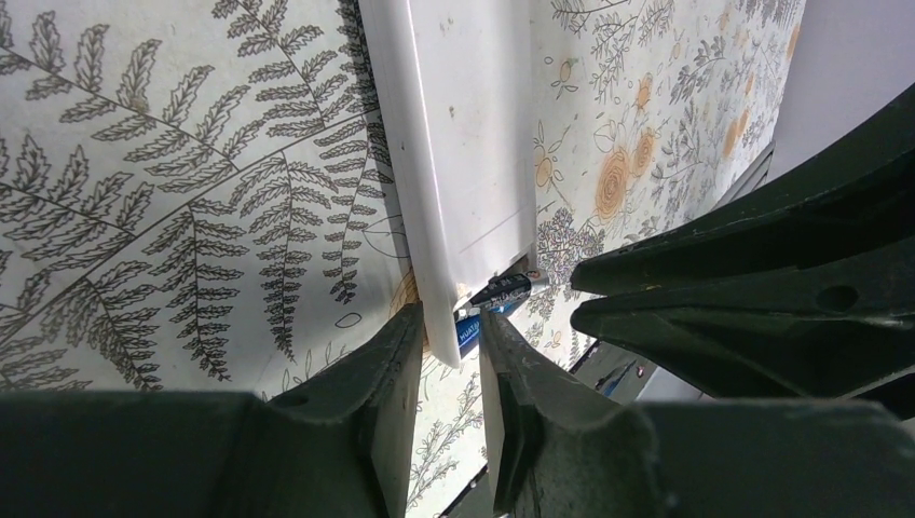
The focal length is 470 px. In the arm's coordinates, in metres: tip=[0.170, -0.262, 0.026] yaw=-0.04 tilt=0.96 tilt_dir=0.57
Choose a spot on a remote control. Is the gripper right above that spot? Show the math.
Remote control: at (465, 130)
Going straight down, the gripper lands at: (444, 318)
Offset right in the image ≈ 0.005 m
Offset up in the image ≈ 0.059 m
Image right, in the arm's axes = (cos(yaw), sin(yaw)) = (cos(-0.04), sin(-0.04)) = (0.999, -0.040)
Image up, in the arm's axes = (-sin(yaw), cos(yaw)) = (0.040, 0.999)
Move = offset right * image right + offset up * image up = 0.005 * (0.999, -0.040) + 0.059 * (0.040, 0.999) = (0.007, 0.059) m
Goal = tip + move = (0.170, -0.262) + (0.007, 0.059) = (0.177, -0.203) m
Distance to move = sqrt(0.007^2 + 0.059^2) = 0.059 m
Lined up (within 0.02 m)? 0.059 >= 0.02, so no
